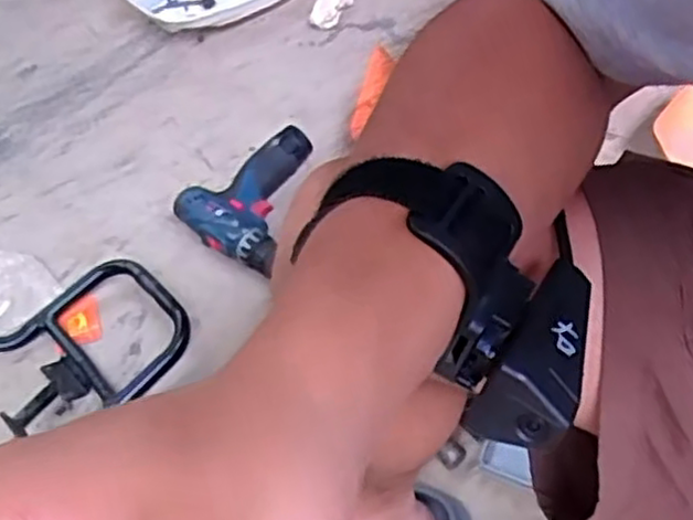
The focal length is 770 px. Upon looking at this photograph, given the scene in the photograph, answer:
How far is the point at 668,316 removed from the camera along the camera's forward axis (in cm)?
32.2

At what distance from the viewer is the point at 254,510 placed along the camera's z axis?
14.2 centimetres

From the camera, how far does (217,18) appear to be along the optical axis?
3.897 ft

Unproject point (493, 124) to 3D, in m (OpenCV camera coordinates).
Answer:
(0.048, -0.044, 0.250)

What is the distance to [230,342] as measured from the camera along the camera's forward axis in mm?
865

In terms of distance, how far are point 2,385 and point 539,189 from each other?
736mm

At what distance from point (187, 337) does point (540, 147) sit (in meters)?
0.616

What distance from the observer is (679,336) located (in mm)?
323

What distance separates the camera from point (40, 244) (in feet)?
3.118

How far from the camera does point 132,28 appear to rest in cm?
121.7

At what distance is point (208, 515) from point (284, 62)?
3.413 feet

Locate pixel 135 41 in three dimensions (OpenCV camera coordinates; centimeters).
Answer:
(-31.7, -32.8, 119.8)

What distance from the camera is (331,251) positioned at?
21.1 cm

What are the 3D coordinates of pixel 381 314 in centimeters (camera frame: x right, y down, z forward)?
(0.9, 1.4, 19.6)

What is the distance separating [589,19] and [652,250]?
0.337ft

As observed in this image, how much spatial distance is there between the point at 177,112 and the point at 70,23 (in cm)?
29.9

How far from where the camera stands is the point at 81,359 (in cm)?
83.7

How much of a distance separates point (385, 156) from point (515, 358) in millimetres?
76
